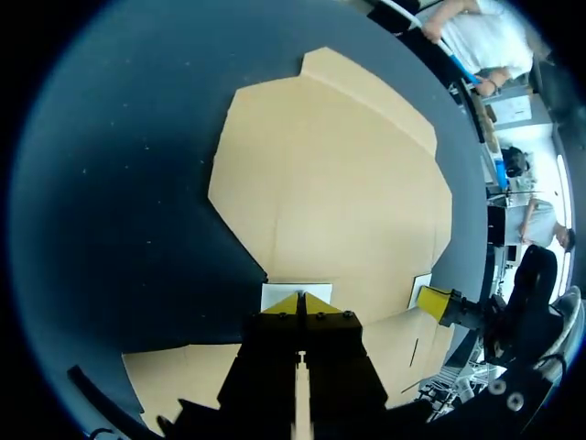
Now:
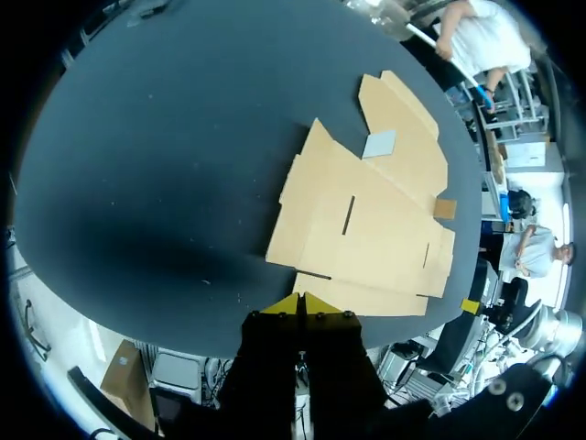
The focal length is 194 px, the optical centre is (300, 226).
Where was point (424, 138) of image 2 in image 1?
[412, 174]
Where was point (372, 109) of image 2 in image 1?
[269, 191]
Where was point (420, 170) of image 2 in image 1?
[405, 253]
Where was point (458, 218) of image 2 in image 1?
[463, 256]
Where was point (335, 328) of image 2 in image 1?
on the gripper
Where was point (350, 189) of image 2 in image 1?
hidden
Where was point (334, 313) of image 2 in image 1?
on the gripper
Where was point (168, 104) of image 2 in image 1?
out of view
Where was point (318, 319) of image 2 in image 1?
on the gripper
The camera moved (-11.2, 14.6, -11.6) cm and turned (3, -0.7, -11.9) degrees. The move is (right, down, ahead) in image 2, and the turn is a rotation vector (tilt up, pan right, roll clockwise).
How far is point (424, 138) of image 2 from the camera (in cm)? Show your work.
In image 1: (412, 174)
Lens distortion: too large to triangulate
Depth ≈ 28.4 cm
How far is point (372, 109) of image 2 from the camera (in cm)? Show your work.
In image 1: (269, 191)
Lens distortion: too large to triangulate
Depth ≈ 22.1 cm
